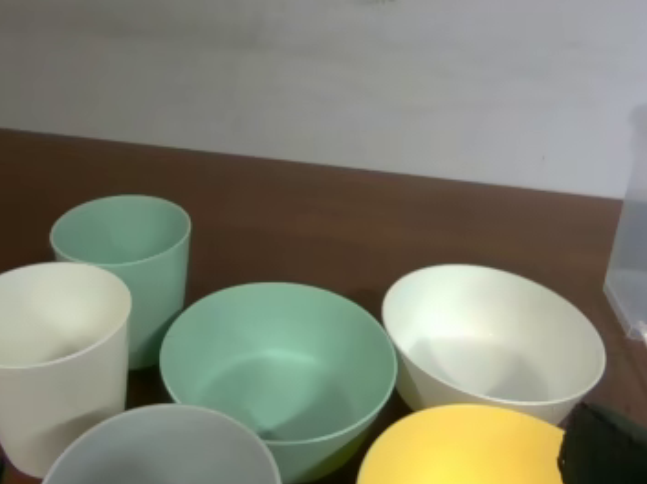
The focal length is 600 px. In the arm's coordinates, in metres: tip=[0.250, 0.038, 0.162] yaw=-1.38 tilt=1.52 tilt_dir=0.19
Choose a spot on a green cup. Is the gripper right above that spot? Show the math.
Green cup: pixel (277, 352)
Going straight down, the gripper lands: below the image
Gap right in the image: about 0.003 m
Gap up in the image: about 0.216 m
Image right, in the arm's axes = (cos(yaw), sin(yaw)) = (cos(-1.38), sin(-1.38)) = (0.190, -0.982)
Image up, in the arm's axes = (-sin(yaw), cos(yaw)) = (0.982, 0.190)
Move = gap right * image right + gap up * image up = 0.003 * (0.190, -0.982) + 0.216 * (0.982, 0.190) = (0.213, 0.038) m
Goal = tip + move = (0.250, 0.038) + (0.213, 0.038) = (0.463, 0.076) m
Distance to move = sqrt(0.213^2 + 0.038^2) = 0.216 m
Lined up (within 0.02 m)? 0.216 >= 0.02, so no
